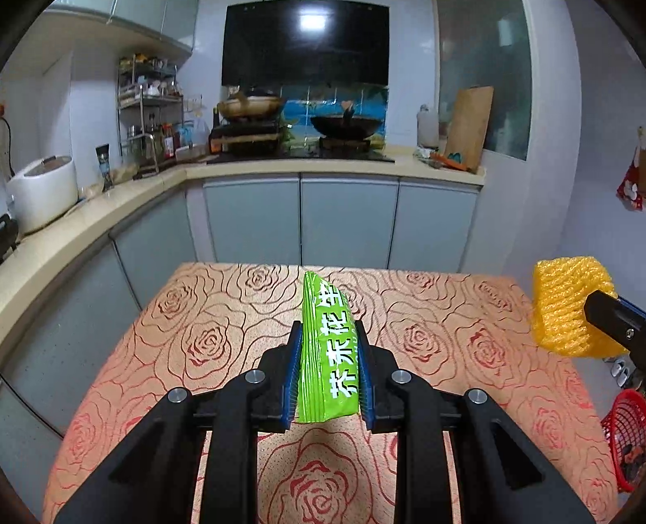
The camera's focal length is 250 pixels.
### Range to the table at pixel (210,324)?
0.306 meters.

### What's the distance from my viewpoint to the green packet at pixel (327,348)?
0.089 meters.

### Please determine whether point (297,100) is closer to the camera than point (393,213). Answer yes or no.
No.

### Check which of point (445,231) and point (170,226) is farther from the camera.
Point (445,231).

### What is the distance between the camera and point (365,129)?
0.969 meters.

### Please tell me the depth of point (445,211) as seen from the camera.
0.943 meters.

